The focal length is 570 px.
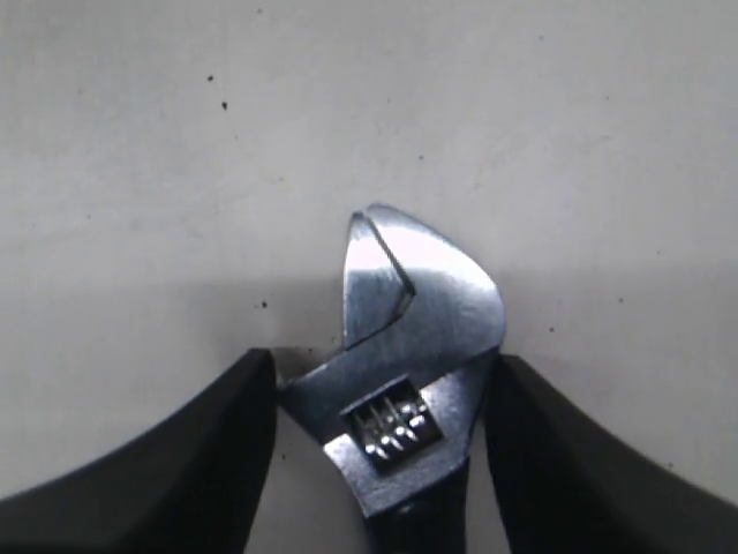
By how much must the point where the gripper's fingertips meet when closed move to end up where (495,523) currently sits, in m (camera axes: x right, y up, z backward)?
(0.025, -0.023, -0.001)

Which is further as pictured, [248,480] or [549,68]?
[549,68]

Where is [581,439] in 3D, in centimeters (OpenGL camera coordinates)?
(3.1, -2.7, -8.4)

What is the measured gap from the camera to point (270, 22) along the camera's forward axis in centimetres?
12.2

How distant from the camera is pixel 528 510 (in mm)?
94

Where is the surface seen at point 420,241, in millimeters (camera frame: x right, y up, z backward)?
(11, 2, -114)

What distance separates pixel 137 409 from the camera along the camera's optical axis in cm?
12.3

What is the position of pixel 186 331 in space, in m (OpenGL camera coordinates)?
(-0.039, -0.017, -0.123)

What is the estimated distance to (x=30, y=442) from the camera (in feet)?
0.404

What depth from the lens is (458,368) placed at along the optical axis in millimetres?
112

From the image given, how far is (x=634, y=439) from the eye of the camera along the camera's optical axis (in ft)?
0.395

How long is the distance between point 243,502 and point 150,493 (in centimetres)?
3.7

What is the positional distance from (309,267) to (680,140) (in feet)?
0.272

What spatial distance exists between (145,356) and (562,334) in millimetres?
89

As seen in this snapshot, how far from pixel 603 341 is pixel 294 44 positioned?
0.091 metres

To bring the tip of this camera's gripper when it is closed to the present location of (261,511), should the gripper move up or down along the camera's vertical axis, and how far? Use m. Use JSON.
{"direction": "down", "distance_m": 0.021}

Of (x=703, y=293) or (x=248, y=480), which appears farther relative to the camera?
(x=703, y=293)

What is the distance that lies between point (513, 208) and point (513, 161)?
0.033ft

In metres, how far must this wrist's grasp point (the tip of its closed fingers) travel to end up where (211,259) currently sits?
0.048

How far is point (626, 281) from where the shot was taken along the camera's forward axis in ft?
0.397

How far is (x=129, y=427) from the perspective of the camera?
12.3cm

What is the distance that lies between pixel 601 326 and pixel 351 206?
0.059 m

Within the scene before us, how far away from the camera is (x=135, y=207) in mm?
123

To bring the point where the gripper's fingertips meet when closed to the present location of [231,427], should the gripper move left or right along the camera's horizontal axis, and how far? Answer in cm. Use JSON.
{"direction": "left", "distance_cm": 2.3}

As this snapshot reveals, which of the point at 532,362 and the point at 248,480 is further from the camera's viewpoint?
the point at 532,362
